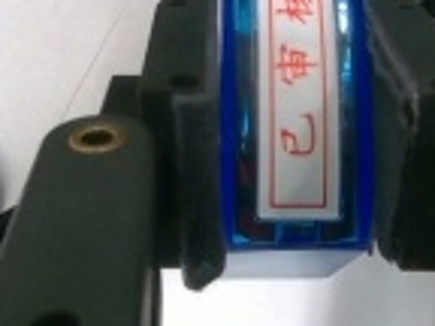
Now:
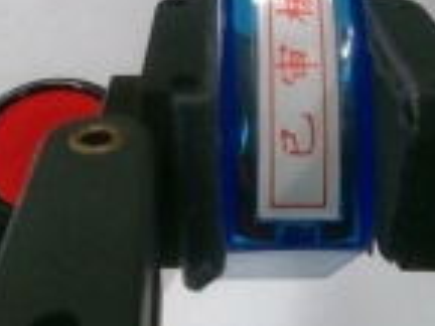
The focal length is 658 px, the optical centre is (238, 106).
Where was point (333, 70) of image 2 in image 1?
moved
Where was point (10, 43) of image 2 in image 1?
out of view
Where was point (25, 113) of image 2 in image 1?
out of view
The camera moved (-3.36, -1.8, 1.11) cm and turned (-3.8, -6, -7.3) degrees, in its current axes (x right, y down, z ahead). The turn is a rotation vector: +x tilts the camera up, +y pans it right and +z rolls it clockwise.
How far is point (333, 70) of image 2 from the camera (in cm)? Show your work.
In image 1: it moved, so can't triangulate
Estimated depth ≈ 10.1 cm
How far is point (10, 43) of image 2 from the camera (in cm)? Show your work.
In image 1: out of view, so can't triangulate
Estimated depth ≈ 29.8 cm
